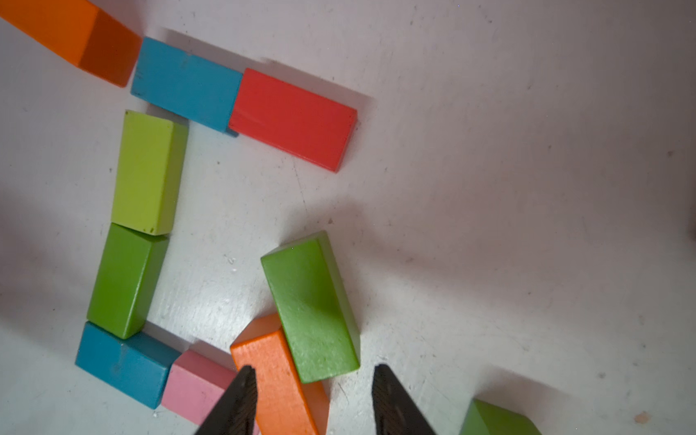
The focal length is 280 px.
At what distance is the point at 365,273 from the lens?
153 mm

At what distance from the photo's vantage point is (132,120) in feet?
0.456

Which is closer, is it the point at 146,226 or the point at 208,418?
the point at 208,418

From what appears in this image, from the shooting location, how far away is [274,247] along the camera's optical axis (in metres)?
0.155

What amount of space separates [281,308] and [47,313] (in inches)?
7.15

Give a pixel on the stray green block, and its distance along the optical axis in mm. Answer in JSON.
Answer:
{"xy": [308, 305], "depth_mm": 126}

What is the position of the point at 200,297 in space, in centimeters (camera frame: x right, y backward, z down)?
(-9.1, -16.0, 4.6)

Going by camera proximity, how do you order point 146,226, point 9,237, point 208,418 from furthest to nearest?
1. point 9,237
2. point 146,226
3. point 208,418

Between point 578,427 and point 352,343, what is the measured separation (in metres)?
0.128

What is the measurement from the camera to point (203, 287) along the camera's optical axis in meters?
0.159

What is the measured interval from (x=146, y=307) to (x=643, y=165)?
0.272m

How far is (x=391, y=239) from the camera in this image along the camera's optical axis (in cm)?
15.1

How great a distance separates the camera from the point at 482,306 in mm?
152

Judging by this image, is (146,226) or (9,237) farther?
(9,237)

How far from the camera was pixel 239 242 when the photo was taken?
0.156m

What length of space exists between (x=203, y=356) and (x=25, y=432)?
16.3 centimetres

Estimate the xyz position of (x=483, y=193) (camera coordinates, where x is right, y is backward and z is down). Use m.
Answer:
(0.067, -0.147, -0.011)

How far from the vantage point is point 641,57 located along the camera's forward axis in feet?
0.460
